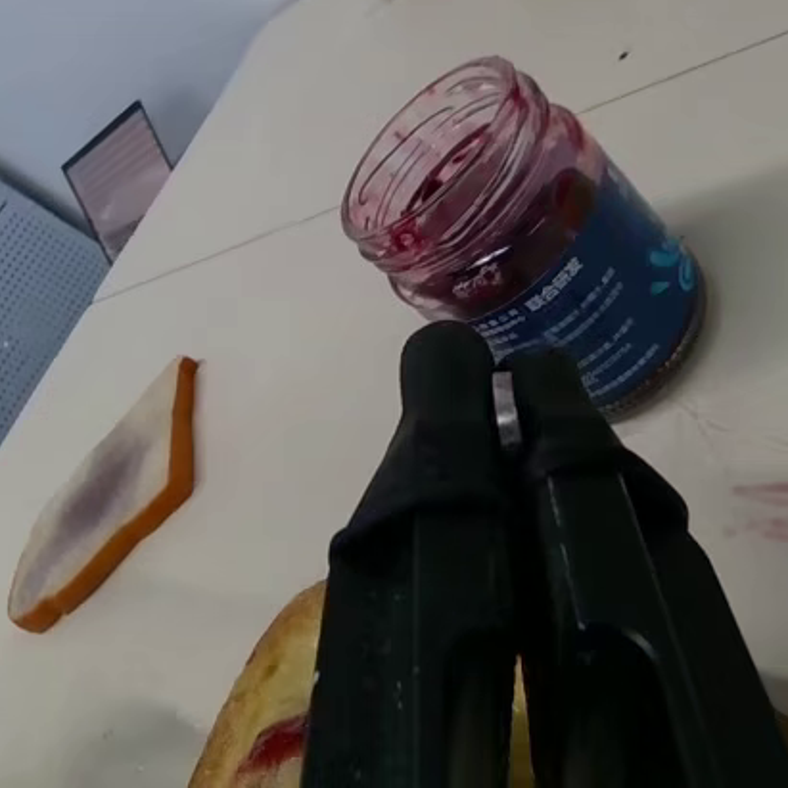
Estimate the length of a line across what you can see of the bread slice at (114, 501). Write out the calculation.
Physical size ≈ 13.8 cm
Edges: (10, 619), (190, 417)
Size in pixels = √((190 - 10)² + (619 - 417)²) = 271 px
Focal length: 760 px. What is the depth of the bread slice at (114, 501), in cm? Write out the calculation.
Depth = focal length · physical size / size in pixels = 760 · 13.8 / 271 = 38.7 cm
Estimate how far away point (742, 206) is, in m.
0.20
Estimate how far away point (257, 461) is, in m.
0.32
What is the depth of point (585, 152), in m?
0.16
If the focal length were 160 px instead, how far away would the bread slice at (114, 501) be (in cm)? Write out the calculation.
Depth = focal length · physical size / size in pixels = 160 · 13.8 / 271 = 8.1 cm
